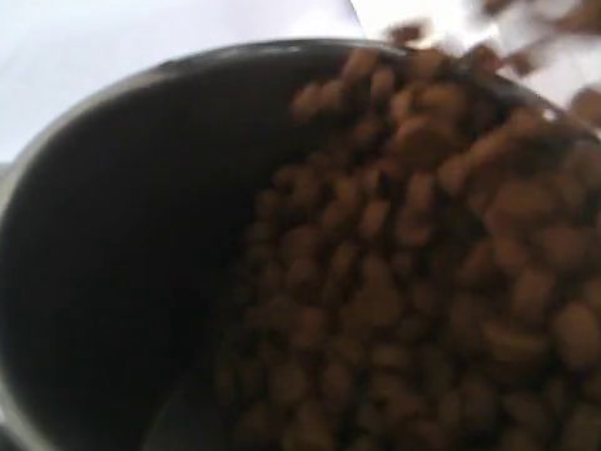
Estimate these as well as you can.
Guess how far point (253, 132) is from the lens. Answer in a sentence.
Seen from the camera, point (253, 132) lies at a depth of 11.2 centimetres.
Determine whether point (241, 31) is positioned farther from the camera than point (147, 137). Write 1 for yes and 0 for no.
1
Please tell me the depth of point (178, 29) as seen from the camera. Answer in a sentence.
Seen from the camera, point (178, 29) lies at a depth of 51.2 centimetres.
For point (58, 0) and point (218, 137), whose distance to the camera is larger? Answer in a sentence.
For point (58, 0) versus point (218, 137), the deeper object is point (58, 0).
